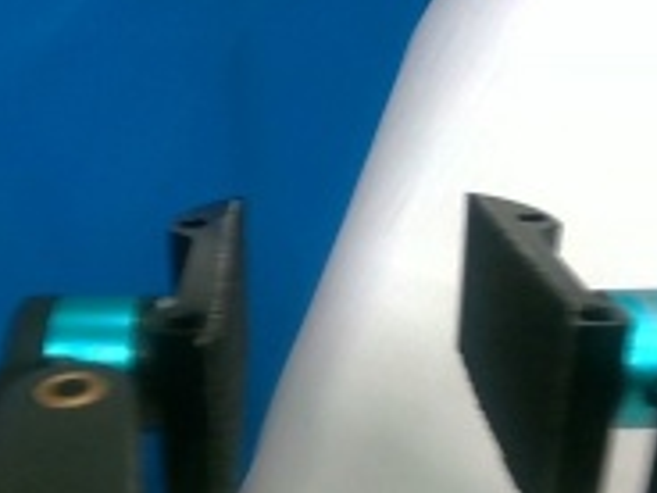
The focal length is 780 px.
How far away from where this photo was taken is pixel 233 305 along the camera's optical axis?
3.60 inches

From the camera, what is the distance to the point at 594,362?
8.2cm

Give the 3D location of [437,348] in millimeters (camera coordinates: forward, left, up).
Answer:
(142, -19, -18)

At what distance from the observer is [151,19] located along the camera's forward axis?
0.668 feet

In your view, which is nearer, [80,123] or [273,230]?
[273,230]

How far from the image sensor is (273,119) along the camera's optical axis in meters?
0.176

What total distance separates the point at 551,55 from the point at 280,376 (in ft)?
0.321

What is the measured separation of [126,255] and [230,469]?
3.44 inches

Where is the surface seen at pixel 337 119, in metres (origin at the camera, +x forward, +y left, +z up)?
(0.174, -0.002, 0.028)

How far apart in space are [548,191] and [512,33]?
0.048m

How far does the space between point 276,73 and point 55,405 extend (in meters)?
0.128

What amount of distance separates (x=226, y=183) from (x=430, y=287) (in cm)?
5.0

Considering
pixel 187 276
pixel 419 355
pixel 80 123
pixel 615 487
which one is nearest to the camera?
pixel 187 276

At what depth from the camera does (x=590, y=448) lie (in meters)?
0.085

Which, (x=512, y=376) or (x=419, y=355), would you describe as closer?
(x=512, y=376)

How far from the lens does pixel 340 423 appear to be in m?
0.135

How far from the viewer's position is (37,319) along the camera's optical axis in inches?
3.31

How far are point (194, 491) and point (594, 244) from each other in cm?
9.7

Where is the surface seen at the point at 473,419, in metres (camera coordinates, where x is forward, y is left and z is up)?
(0.134, -0.024, -0.030)

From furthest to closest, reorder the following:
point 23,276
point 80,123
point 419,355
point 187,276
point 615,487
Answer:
1. point 80,123
2. point 23,276
3. point 419,355
4. point 615,487
5. point 187,276

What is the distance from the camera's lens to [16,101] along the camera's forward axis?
193mm

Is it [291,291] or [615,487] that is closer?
[615,487]

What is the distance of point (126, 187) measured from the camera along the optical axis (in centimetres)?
17.2
